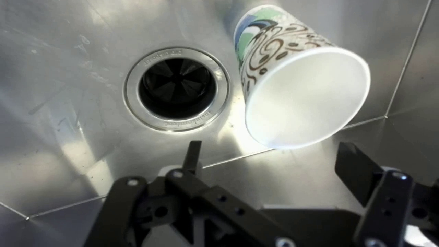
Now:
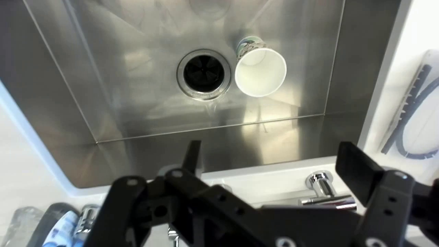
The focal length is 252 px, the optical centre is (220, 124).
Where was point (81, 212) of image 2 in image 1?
out of view
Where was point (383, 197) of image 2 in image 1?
on the gripper
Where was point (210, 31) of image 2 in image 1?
[174, 9]
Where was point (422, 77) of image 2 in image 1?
out of view
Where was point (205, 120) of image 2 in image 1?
hidden
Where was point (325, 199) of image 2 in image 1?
out of view
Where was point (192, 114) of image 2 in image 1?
[172, 152]
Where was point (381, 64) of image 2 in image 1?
out of view
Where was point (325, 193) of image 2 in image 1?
out of view
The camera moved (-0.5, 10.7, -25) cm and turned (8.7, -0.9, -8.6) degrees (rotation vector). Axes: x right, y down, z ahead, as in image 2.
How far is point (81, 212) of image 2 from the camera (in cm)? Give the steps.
Match in image 1: out of view, so can't triangulate
Estimated depth ≈ 50.6 cm
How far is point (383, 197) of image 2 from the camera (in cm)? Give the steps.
Match in image 1: it moves with the camera, so can't triangulate
Estimated depth ≈ 9.2 cm
